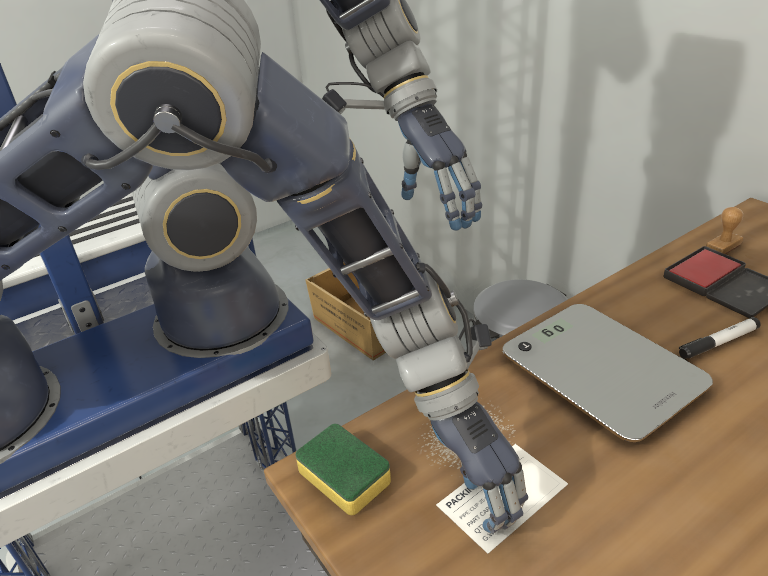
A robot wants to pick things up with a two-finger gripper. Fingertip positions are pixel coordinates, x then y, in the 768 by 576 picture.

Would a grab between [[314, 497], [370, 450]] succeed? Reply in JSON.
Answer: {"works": true}

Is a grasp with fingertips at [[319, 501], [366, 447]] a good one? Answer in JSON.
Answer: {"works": true}

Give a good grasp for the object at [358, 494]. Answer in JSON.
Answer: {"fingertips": [[328, 509], [393, 467]]}

